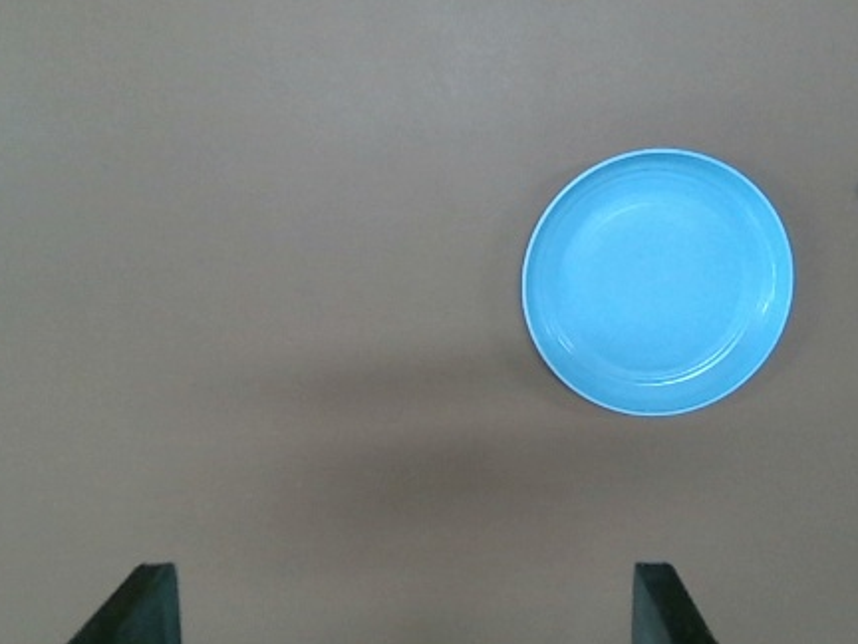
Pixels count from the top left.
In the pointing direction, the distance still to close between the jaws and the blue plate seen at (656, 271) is 0.416 meters.
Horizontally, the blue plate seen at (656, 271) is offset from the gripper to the right.
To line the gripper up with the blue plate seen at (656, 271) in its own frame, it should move 0.159 meters right and 0.039 meters up.
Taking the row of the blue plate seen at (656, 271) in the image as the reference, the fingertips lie below it.
